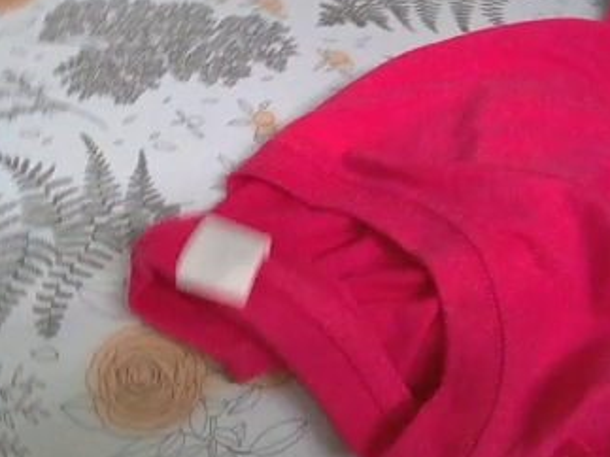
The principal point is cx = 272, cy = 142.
Operator: Please determine the vector pointing from the gripper's fingertips to the white label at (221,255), with components in cm along the camera axes (x right, y down, z forward).
Robot: (-1.9, 0.4, 15.6)
